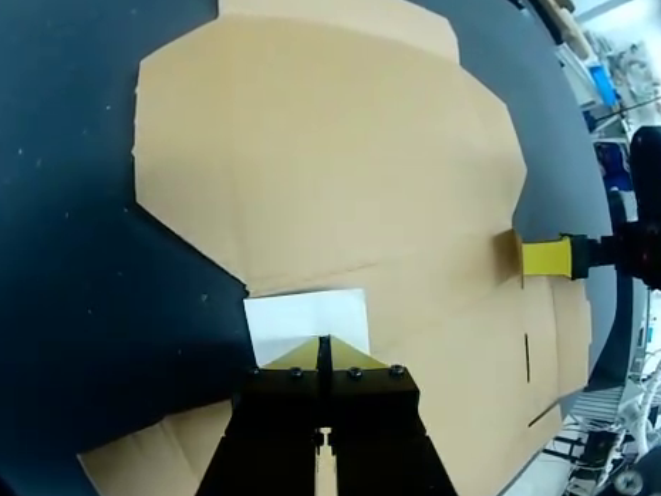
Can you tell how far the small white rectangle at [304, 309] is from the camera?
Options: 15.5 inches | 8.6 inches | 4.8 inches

4.8 inches

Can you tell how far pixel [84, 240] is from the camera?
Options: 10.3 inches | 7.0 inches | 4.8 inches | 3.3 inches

3.3 inches

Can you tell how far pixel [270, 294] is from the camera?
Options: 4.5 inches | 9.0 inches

4.5 inches

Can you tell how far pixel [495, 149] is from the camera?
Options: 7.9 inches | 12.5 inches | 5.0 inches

7.9 inches

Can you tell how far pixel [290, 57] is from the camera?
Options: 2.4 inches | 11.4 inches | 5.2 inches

5.2 inches

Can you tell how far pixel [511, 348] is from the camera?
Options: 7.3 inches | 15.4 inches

7.3 inches

